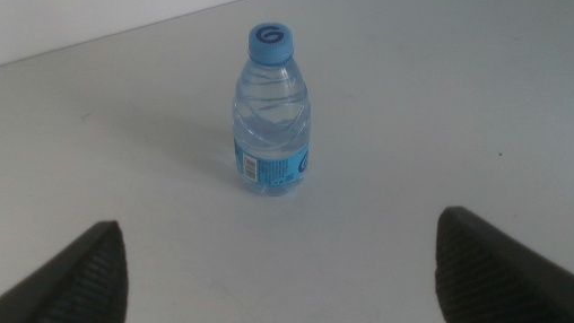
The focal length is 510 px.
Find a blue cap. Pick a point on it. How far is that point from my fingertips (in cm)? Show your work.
Where the fingertips would meet: at (286, 252), depth ≈ 11.9 cm
Blue cap: at (271, 35), depth ≈ 35.8 cm
Ahead = object depth − fingertip depth = 35.8 − 11.9 = 23.9 cm
Right of the fingertips ≈ -0.2 cm
Down from the fingertips ≈ -9.0 cm
Straight-line distance = √(ahead² + right² + down²) = √(23.9² + (-0.2)² + (-9.0)²) = 25.5 cm
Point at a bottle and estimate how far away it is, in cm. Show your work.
Pixel: (271, 104)
Edge pixels: (234, 109), (310, 109)
Size in the image = 310 − 234 = 76 px
Actual size ≈ 6.2 cm
Depth = focal length × actual size / size in the image = 510 × 6.2 / 76 = 41.6 cm
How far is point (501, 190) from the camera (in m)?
0.468
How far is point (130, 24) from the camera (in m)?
0.626
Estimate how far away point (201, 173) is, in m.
0.485
